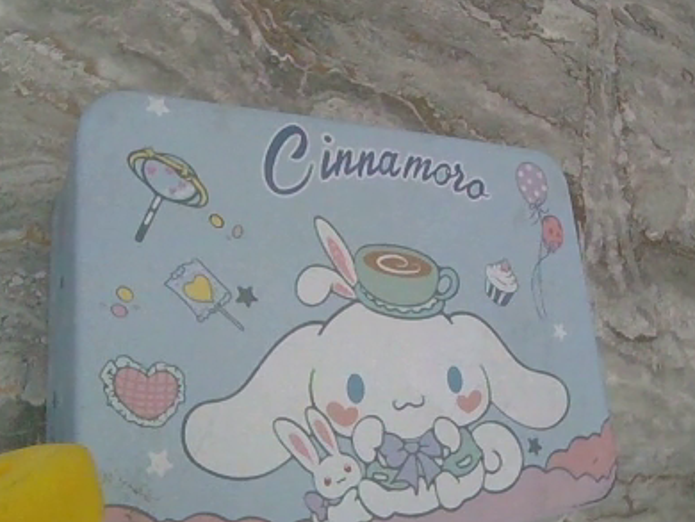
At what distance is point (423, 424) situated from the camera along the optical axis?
0.692 ft

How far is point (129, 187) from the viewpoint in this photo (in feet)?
0.607

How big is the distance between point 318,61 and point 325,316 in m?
0.154

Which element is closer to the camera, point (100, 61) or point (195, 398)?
point (195, 398)

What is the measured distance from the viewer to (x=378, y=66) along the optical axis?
13.01 inches

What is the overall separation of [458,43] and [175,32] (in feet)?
0.493

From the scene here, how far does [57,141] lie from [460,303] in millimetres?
151

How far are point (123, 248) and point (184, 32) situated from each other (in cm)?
13.7

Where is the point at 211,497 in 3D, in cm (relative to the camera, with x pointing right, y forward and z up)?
(-3.3, 17.7, -5.7)

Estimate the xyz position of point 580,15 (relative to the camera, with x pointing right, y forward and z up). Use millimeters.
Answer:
(146, 418, 154)

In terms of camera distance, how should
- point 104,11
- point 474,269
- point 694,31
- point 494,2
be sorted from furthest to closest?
point 694,31
point 494,2
point 104,11
point 474,269

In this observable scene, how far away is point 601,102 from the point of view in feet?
1.340

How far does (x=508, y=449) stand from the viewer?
22.3 cm

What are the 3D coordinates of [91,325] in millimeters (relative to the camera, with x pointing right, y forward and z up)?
(-60, 173, -15)

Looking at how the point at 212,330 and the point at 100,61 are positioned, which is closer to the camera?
the point at 212,330

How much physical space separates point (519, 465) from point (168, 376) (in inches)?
4.51

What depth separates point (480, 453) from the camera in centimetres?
21.8

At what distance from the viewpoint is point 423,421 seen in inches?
8.31

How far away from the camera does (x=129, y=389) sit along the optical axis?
0.572ft

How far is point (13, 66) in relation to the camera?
0.251m

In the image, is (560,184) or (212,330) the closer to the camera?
(212,330)

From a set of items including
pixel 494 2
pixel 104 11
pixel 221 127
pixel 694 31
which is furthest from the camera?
pixel 694 31

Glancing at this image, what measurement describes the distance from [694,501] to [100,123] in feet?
1.149
